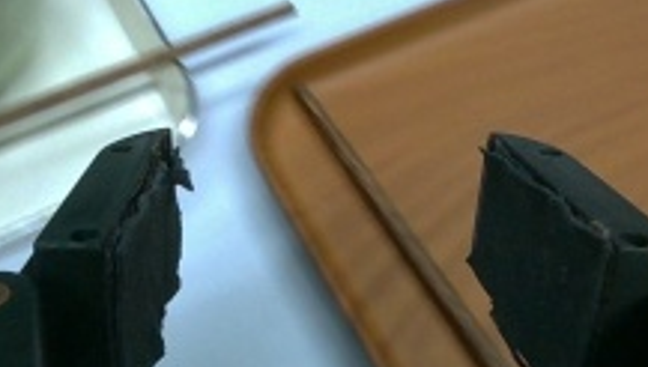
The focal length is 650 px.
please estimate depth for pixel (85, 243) 7.1 cm
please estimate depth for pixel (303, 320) 18.8 cm
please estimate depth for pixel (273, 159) 20.8 cm
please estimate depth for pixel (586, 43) 24.4 cm
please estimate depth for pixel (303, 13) 25.3 cm
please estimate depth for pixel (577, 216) 8.3 cm
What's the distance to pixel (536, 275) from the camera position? 9.1 cm
